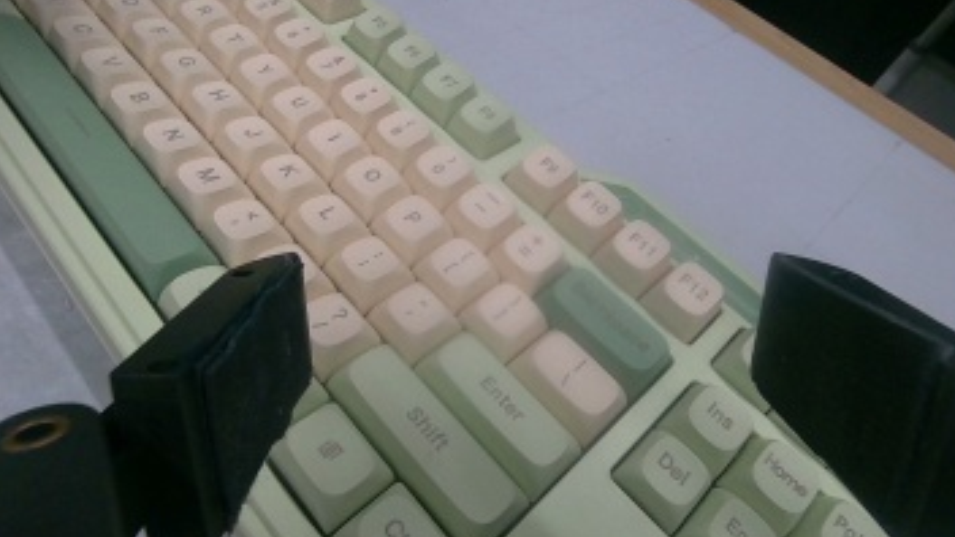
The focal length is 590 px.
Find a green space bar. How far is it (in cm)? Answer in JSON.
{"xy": [161, 248], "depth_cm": 14.3}
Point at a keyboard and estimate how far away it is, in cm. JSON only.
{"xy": [221, 117], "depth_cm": 17.6}
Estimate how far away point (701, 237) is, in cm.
19.3
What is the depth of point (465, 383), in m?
0.14
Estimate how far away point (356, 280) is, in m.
0.15
